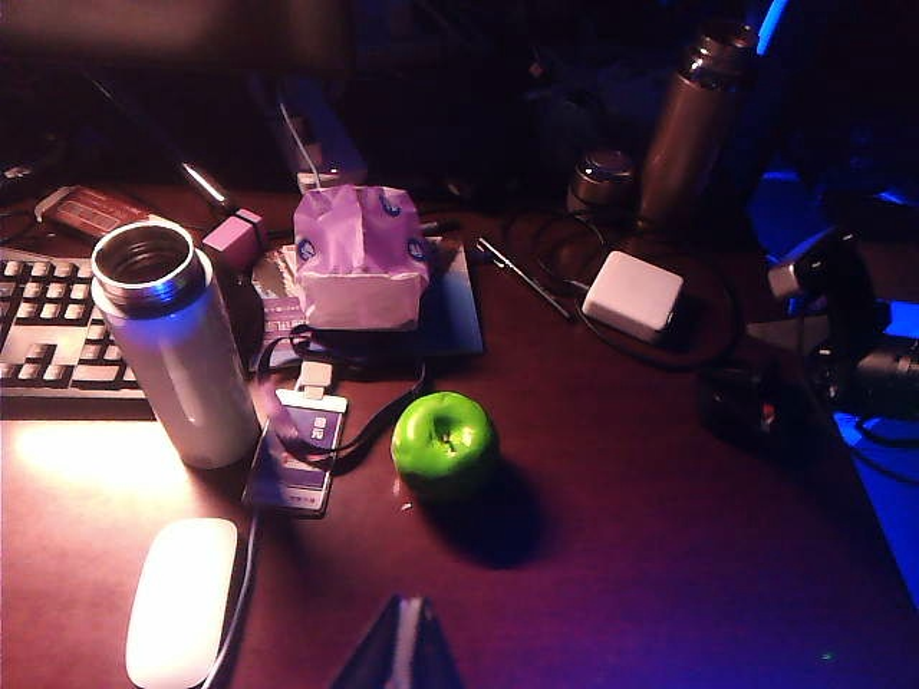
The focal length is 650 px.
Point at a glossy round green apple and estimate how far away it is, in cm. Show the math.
Position in the image: (447, 441)
Edge pixels: (439, 392), (447, 497)
Span in pixels = √((447 − 439)² + (497 − 392)²) = 105 px
Physical span ≈ 7.8 cm
Depth = focal length × physical span / span in pixels = 650 × 7.8 / 105 = 48.3 cm
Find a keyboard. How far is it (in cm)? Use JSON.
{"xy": [50, 338], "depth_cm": 54.6}
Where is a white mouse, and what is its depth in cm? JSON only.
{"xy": [180, 600], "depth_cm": 43.6}
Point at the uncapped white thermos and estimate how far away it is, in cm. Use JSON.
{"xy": [174, 346], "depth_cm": 39.7}
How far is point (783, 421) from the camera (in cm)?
47.9
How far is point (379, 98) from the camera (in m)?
0.830
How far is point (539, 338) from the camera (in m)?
0.621
